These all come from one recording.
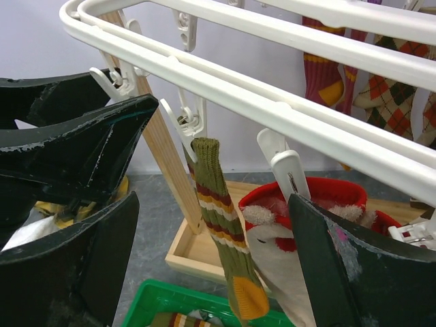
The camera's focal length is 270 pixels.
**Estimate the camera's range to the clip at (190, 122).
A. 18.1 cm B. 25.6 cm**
A. 18.1 cm

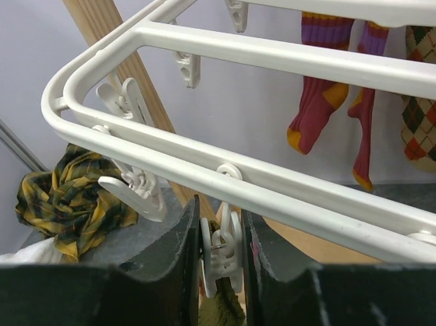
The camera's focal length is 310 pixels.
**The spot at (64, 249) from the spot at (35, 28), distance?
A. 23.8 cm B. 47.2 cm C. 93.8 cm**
B. 47.2 cm

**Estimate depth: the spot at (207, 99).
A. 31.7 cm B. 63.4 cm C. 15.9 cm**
B. 63.4 cm

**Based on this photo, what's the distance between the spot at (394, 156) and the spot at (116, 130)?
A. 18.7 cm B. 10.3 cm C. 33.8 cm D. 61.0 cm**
D. 61.0 cm

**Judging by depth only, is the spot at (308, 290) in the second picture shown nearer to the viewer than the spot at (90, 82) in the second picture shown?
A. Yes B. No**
A. Yes

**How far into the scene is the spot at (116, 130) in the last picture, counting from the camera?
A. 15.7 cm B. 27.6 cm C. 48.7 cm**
A. 15.7 cm

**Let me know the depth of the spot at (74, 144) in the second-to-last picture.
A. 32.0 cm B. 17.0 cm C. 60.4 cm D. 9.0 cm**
B. 17.0 cm

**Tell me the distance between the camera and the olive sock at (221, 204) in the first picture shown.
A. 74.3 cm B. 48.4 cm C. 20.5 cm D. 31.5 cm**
C. 20.5 cm

